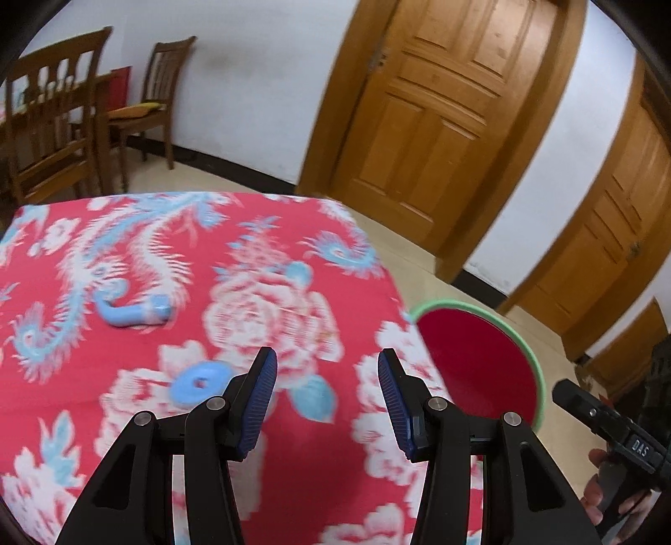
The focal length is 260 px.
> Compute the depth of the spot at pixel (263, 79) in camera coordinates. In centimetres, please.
It's about 98.3 cm away.
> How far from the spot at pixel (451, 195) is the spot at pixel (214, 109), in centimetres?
Roughly 146.2 cm in a straight line.
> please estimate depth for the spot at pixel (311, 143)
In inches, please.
It's 44.9 in away.
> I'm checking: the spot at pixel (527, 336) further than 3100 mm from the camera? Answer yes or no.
No.
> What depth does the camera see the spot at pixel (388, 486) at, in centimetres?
14.1 cm from the camera.
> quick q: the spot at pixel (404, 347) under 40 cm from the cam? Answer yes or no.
Yes.
